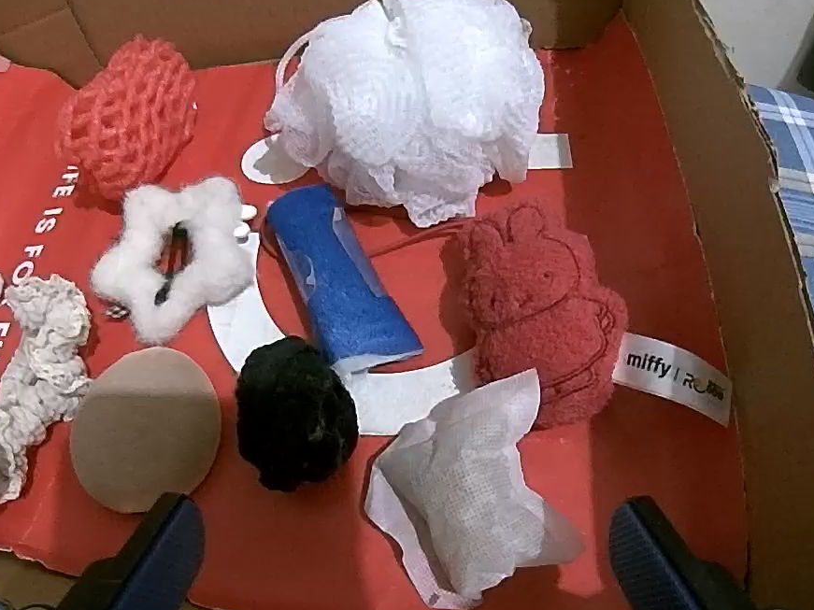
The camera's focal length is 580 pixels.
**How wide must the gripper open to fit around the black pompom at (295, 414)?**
33 mm

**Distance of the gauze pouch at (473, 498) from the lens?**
132 mm

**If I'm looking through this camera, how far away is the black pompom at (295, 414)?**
141 mm

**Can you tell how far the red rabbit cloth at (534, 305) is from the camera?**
147 mm

